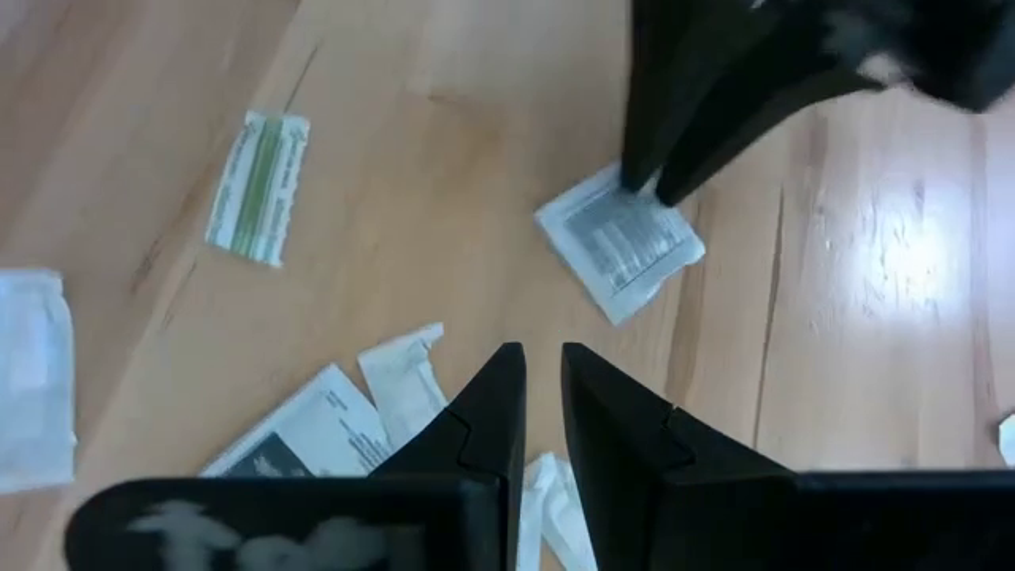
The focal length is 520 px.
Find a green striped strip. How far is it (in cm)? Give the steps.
Pixel: (260, 181)
Edge pixels: (222, 177), (293, 193)
Size in pixels = √((293 − 222)² + (193 − 177)²) = 73 px
Actual size ≈ 2.3 cm
Distance from the camera = focal length × actual size / size in pixels = 520 × 2.3 / 73 = 16.4 cm
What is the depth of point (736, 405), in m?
0.207
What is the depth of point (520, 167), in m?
0.203
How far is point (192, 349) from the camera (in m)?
0.157
